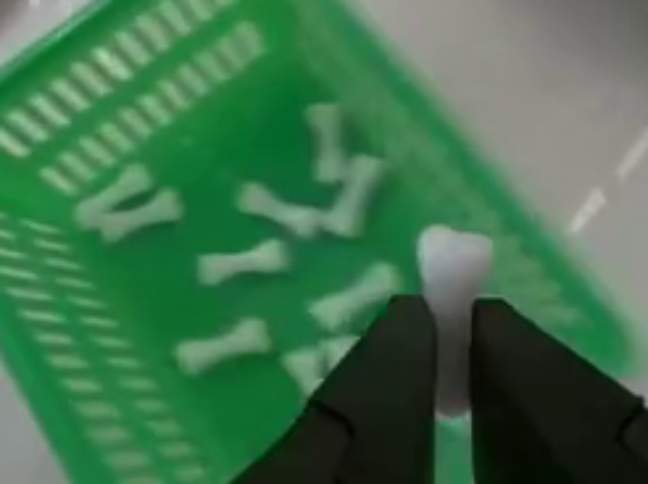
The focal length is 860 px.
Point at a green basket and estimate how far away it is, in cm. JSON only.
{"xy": [61, 124], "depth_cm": 23.4}
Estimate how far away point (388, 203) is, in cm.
24.6
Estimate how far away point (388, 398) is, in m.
0.08
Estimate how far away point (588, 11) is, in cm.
25.8
